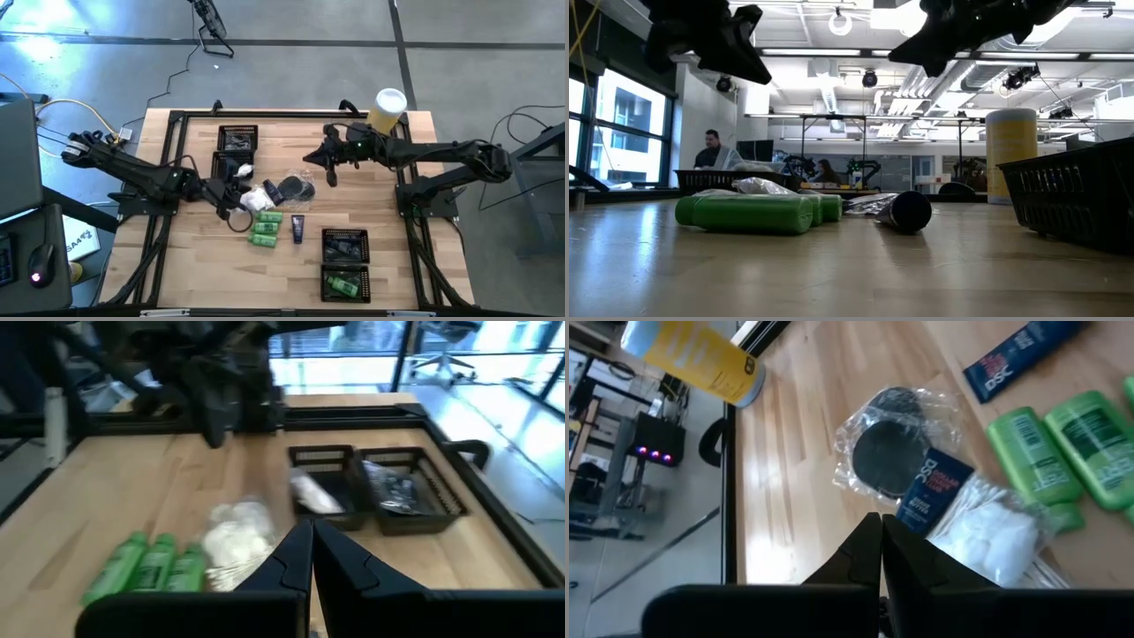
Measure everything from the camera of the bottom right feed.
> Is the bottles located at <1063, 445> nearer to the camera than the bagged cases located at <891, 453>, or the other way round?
bottles
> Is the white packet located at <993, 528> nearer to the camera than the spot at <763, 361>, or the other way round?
white packet located at <993, 528>
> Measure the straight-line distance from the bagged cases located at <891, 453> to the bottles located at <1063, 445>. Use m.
0.148
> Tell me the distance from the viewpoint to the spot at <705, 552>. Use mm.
2402
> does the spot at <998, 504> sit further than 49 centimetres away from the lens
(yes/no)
No
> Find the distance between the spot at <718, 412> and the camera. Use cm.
307.7
